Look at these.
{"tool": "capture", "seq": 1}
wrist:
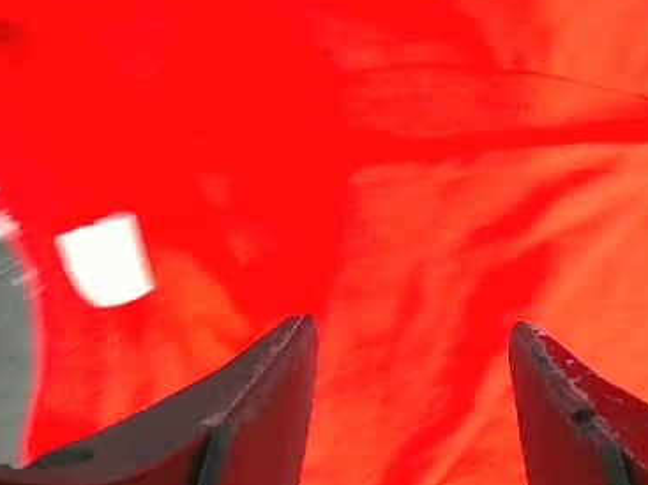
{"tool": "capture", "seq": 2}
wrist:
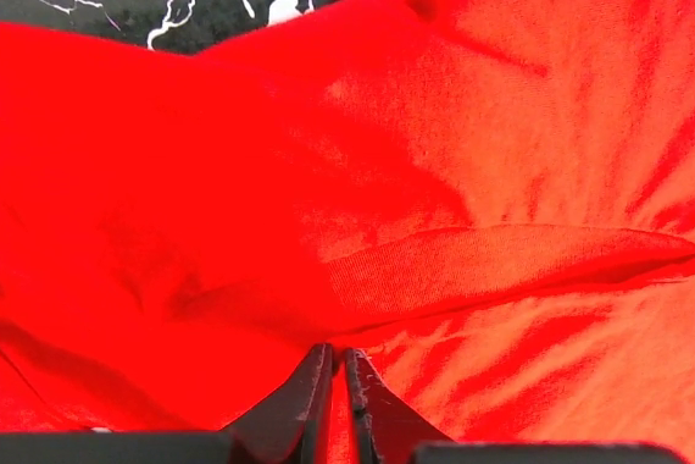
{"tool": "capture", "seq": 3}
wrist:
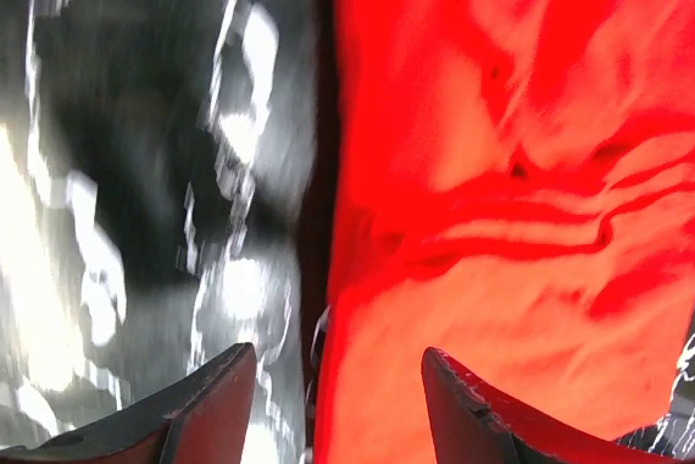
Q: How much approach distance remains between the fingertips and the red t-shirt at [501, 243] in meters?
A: 0.059 meters.
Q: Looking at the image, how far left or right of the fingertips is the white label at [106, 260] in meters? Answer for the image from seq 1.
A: Left by 0.099 meters.
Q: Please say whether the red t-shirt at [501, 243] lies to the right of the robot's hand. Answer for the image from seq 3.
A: Yes.
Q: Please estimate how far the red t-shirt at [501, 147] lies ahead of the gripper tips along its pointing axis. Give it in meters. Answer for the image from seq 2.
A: 0.048 meters.
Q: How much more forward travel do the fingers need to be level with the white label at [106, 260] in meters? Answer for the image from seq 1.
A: 0.057 meters.
